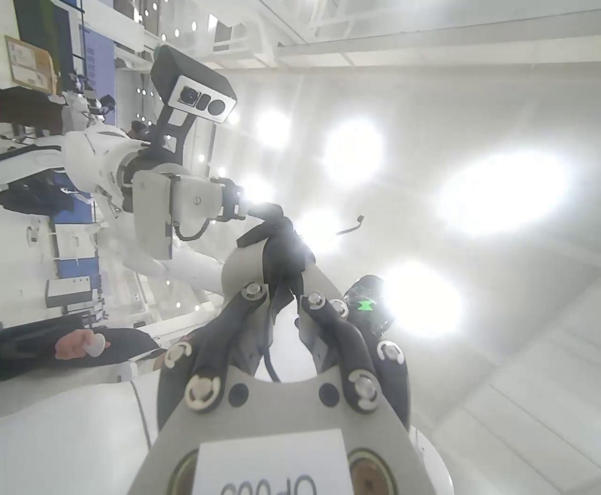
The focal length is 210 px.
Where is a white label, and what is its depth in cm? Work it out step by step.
Position in the image: (310, 463)
Edges: (197, 462), (347, 462)
Apparent span = 347 - 197 = 150 px
True span ≈ 3.4 cm
Depth = focal length * true span / apparent span = 210 * 3.4 / 150 = 4.8 cm
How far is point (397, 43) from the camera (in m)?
3.82
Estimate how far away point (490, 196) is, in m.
3.73
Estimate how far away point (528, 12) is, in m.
3.07
